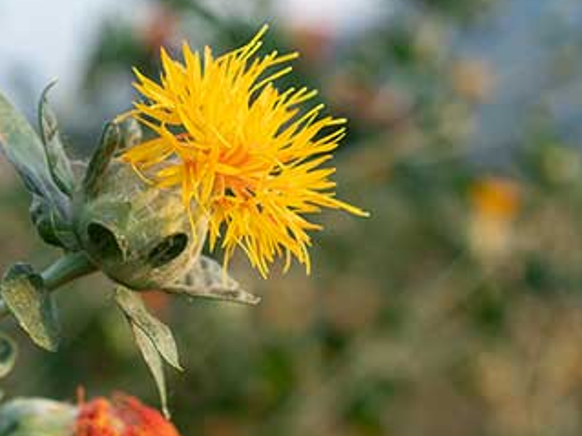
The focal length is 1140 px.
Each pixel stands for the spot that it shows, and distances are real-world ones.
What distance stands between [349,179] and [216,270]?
2.51 m

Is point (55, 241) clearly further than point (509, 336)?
No

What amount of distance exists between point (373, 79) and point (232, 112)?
2.74 metres

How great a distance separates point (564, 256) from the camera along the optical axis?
13.6ft

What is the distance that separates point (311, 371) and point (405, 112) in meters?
0.82

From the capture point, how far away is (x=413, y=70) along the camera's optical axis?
3338 mm

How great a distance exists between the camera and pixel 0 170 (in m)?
5.12

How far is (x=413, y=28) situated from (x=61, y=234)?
310 cm

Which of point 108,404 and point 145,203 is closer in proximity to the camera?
point 145,203

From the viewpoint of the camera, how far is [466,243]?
344 centimetres

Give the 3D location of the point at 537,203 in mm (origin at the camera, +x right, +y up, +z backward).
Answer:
(767, 45, -3548)

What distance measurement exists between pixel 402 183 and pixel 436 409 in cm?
273

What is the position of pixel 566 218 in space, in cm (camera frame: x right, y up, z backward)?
(103, 0, -427)

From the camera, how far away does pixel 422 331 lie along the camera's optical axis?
3.88 metres

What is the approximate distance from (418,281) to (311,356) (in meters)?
1.84

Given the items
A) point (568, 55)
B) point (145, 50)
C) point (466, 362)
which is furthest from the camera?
point (466, 362)

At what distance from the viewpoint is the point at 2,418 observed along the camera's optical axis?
880 millimetres

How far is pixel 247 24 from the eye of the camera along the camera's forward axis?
2335 millimetres

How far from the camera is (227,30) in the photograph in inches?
92.3

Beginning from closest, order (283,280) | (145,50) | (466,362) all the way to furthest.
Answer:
1. (145,50)
2. (466,362)
3. (283,280)

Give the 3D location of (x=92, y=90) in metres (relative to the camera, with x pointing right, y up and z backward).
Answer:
(-0.56, 0.36, -3.24)

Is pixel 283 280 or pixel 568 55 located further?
pixel 283 280

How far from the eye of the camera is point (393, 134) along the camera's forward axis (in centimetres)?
331
